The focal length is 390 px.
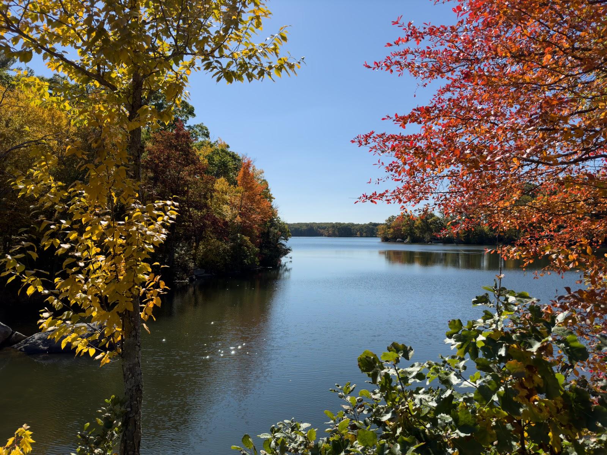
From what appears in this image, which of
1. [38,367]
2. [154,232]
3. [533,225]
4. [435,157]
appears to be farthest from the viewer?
[38,367]

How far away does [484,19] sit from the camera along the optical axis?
9.42 ft

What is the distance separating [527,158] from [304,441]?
2.22m

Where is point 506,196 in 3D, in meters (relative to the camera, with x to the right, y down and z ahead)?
(1.77, -0.27, 3.39)

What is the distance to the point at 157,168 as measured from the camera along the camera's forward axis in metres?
18.6

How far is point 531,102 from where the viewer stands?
278 centimetres

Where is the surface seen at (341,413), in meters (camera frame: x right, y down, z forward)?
(0.23, 1.10, 2.30)

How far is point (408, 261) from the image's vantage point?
36.3 meters

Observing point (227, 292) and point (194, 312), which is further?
point (227, 292)

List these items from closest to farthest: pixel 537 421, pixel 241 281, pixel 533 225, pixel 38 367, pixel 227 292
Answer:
1. pixel 537 421
2. pixel 533 225
3. pixel 38 367
4. pixel 227 292
5. pixel 241 281

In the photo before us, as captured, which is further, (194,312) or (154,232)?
(194,312)

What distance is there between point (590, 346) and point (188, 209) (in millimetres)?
18002

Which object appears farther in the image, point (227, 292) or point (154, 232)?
point (227, 292)

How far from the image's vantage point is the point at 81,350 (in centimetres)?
254

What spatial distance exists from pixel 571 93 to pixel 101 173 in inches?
122

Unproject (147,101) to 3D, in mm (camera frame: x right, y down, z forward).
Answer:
(-1072, -866, 2676)

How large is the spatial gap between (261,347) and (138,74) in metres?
8.44

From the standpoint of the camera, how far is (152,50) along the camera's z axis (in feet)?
8.24

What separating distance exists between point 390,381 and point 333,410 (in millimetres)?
4937

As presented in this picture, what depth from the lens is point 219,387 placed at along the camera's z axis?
7398 millimetres

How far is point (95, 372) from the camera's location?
788 centimetres

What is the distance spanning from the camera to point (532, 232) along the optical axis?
4.14 metres

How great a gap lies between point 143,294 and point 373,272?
25.4 m
